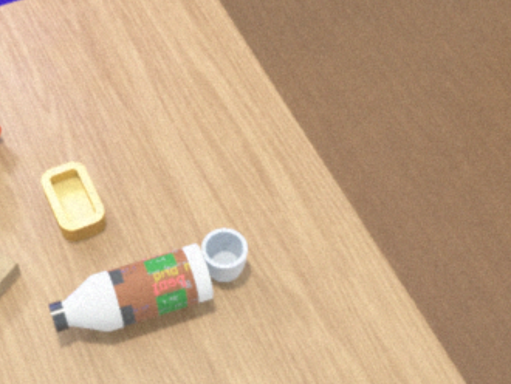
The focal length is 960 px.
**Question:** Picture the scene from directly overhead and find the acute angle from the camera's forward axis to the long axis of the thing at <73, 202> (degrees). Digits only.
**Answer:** 29

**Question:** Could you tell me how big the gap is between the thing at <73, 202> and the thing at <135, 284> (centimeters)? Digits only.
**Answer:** 6.6

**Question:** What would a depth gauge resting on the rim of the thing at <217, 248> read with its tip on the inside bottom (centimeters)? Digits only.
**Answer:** 3.5

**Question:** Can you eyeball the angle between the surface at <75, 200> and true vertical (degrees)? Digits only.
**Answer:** 90

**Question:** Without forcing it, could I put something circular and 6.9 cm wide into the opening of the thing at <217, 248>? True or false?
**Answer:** false

